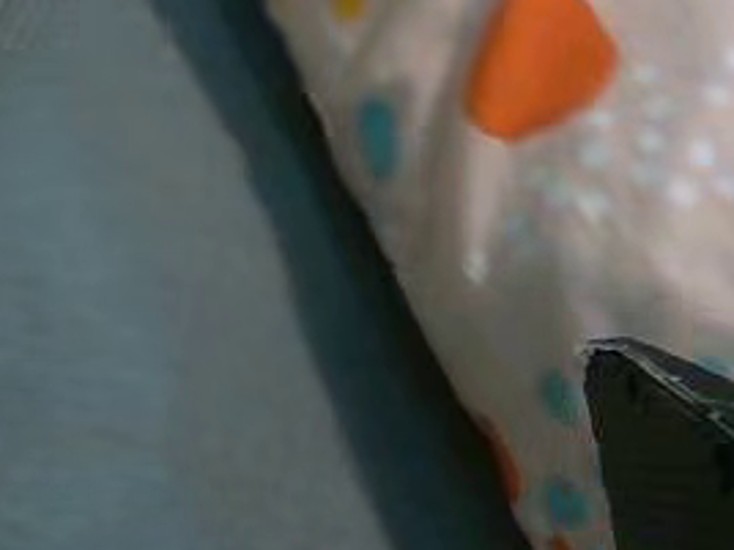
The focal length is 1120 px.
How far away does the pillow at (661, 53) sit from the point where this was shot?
44.1 centimeters from the camera.
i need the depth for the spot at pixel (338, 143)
Approximately 51.1 centimeters.
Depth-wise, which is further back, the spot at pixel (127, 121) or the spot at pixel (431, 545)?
The spot at pixel (127, 121), by depth.
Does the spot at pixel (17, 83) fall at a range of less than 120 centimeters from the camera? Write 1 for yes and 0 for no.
1
